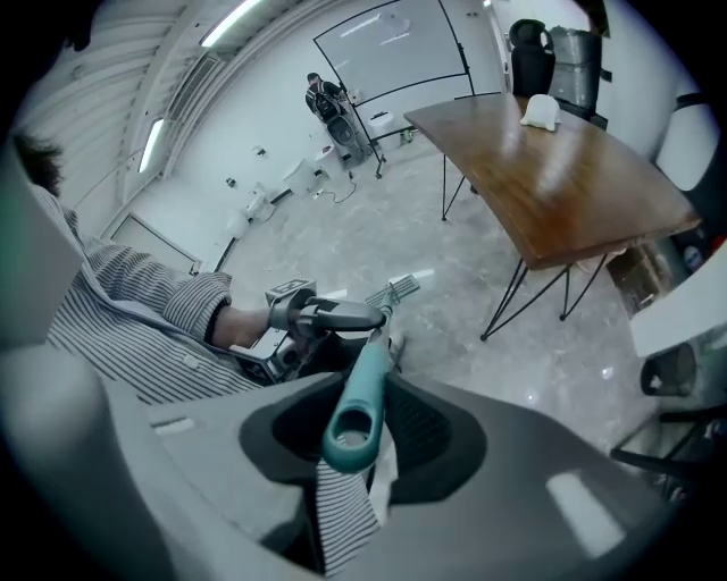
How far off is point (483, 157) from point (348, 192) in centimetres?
213.0

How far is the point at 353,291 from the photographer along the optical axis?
48.32 inches

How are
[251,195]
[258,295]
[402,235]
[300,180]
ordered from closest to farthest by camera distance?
1. [402,235]
2. [258,295]
3. [300,180]
4. [251,195]

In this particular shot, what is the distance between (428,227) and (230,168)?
4.383 meters

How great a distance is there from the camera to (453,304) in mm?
866

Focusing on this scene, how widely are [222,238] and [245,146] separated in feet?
8.085

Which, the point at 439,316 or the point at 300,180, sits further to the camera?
the point at 300,180

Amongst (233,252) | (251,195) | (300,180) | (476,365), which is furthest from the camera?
(233,252)

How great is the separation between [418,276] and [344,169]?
2579mm

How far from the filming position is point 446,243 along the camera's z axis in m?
1.060

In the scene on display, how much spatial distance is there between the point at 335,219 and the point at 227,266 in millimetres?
3086

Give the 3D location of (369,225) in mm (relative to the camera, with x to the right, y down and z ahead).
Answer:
(43, -582, 1507)

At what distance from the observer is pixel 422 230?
47.41 inches

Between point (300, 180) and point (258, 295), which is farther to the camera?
point (300, 180)

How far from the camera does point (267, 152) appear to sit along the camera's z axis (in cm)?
260.9

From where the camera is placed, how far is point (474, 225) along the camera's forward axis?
3.354 feet

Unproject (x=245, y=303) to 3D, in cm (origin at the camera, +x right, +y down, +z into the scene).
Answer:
(-157.0, 19.2, 199.6)

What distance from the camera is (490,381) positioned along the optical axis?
62.3 cm

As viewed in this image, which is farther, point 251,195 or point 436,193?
point 251,195

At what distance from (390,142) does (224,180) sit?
375.7 centimetres

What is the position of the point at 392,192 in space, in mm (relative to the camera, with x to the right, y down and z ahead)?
(282, -996, 1618)

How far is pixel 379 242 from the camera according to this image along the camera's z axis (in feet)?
4.405

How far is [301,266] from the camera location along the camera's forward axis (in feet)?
5.599
